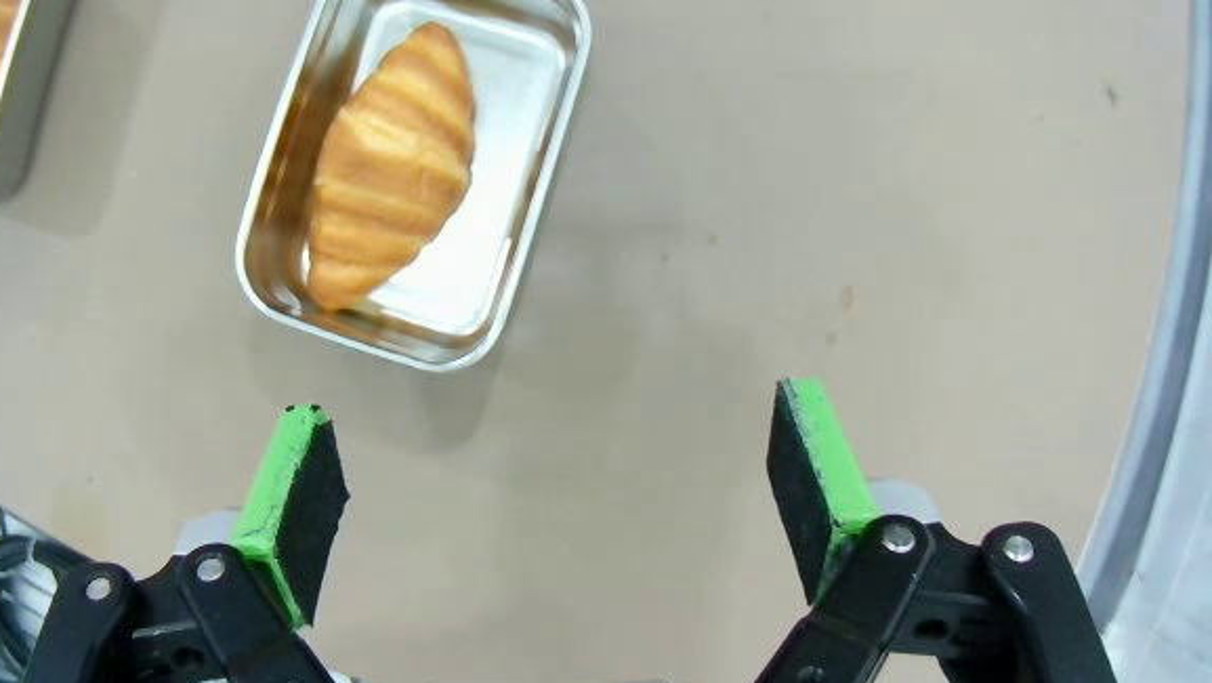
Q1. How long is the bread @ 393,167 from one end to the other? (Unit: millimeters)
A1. 116 millimeters

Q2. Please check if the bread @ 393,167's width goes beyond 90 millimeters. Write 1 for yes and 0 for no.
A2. 0

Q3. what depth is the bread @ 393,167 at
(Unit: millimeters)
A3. 337 millimeters

